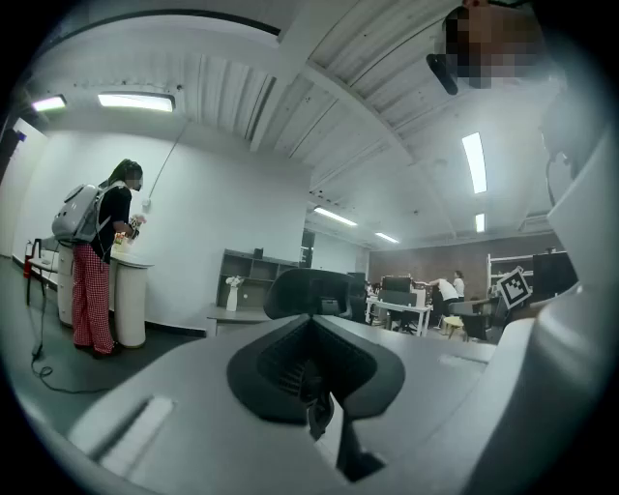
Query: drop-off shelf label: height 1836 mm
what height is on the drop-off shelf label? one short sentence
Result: The drop-off shelf label says 1836 mm.
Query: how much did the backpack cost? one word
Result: Unknown
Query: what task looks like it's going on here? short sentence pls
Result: Someone at the left seems to be handling small items on a white counter.
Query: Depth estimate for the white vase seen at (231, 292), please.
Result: Looks like 1.32m.
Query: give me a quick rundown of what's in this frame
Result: A fisheye view over a gripper shows an office with white walls, desks, chairs and ceiling lights, with someone wearing a backpack standing at a counter on the left and other people around.
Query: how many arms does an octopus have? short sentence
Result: An octopus has eight arms.
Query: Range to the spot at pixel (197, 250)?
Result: That's 1.37m.
